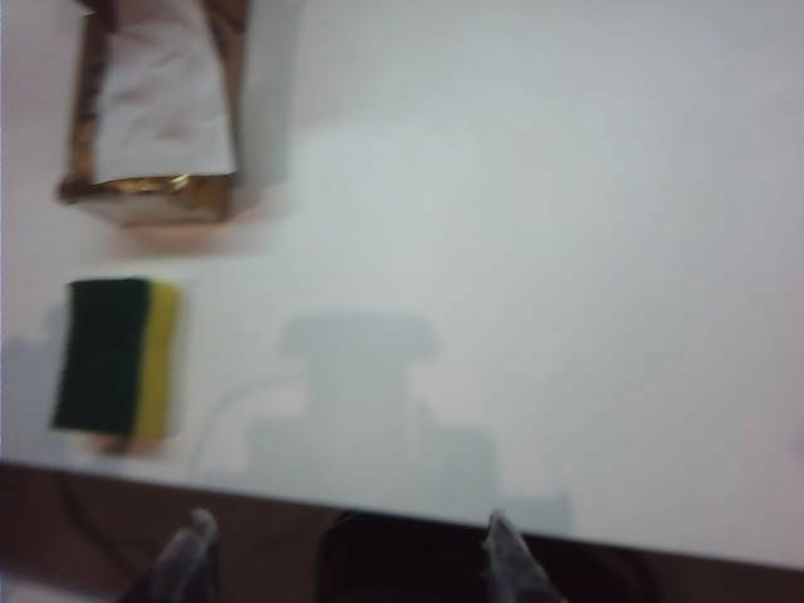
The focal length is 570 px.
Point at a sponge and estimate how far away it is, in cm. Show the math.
Pixel: (116, 376)
Edges: (108, 433), (124, 279)
Size in pixels = sqrt((124 - 108)^2 + (433 - 279)^2) = 155 px
Physical size: about 9.7 cm
Distance = focal length * physical size / size in pixels = 570 * 9.7 / 155 = 35.7 cm
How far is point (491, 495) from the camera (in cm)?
28.8
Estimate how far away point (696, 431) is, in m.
0.26
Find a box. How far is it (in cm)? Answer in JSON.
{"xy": [182, 197], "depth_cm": 34.8}
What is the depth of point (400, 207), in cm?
33.7
